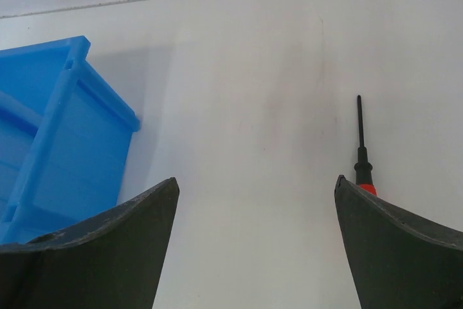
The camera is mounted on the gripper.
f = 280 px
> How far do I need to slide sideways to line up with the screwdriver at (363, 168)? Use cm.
10.1 cm to the right
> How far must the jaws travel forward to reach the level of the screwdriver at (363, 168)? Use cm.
7.1 cm
